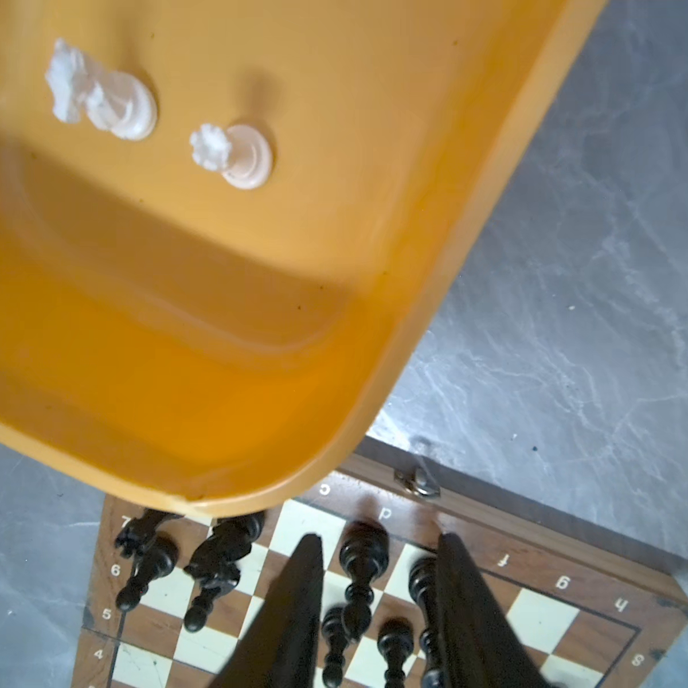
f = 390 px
Checking the yellow tub at (168, 328) against the board at (599, 614), the one nearer my gripper is the yellow tub.
